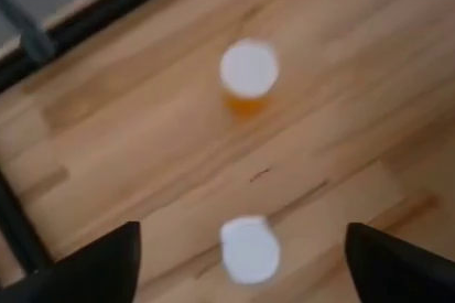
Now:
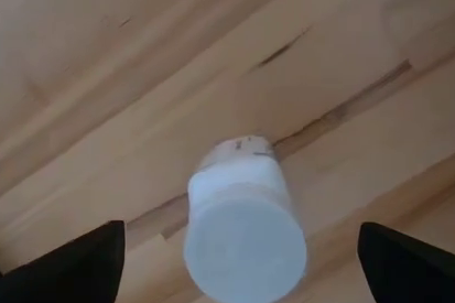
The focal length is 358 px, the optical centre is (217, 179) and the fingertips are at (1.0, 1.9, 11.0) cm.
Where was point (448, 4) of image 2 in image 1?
[345, 152]
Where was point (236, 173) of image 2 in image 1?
[251, 222]
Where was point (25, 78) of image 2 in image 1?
[119, 183]
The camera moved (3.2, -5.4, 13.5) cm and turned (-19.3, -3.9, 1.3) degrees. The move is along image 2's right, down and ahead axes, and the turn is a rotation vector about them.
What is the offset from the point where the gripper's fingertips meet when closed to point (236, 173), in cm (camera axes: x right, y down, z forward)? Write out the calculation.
Match in image 1: (251, 222)
Lens distortion: small
Corrected for the turn = (251, 222) rotated by (19.3, 3.9, -1.3) degrees = (276, 99)
Shift in y = 99 - 173 = -74 px
Pixels from centre = 99 - 179 = -80 px
Depth = (focal length * move down - pixels from centre * move ahead) / shift = (358 * (-5.4) - (-80) * 13.5) / (-74) = (-1933.2 - (-1080)) / (-74) = -853.2 / (-74) = 11.5 cm
Right of the camera = (x - centre x) * depth / focal length = (236 - 217) * 11.5 / 358 = 0.6 cm
Down from the camera = (y - centre y) * depth / focal length = (173 - 179) * 11.5 / 358 = -0.2 cm
From the fingertips = (right, down, depth) - fingertips = (0.6, -0.2, 11.5) - (1.0, 1.9, 11.0) = (-0.4, -2.1, 0.5) cm
Would the fingertips close on that exact spot? maybe
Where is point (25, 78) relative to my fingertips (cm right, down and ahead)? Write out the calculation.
Match in image 1: (119, 183)
Lens distortion: small
Corrected for the turn = (119, 183) rotated by (19.3, 3.9, -1.3) degrees = (139, 61)
Shift in x = 139 - 25 = 114 px
Pixels from centre = 139 - 217 = -78 px
Depth = (focal length * move right - pixels from centre * move ahead) / shift = (358 * 3.2 - (-78) * 13.5) / 114 = (1145.6 - (-1053)) / 114 = 2198.6 / 114 = 19.3 cm
Right of the camera = (x - centre x) * depth / focal length = (25 - 217) * 19.3 / 358 = -10.4 cm
Down from the camera = (y - centre y) * depth / focal length = (78 - 179) * 19.3 / 358 = -5.4 cm
From the fingertips = (right, down, depth) - fingertips = (-10.4, -5.4, 19.3) - (1.0, 1.9, 11.0) = (-11.4, -7.3, 8.3) cm
Would the fingertips close on that exact spot? no
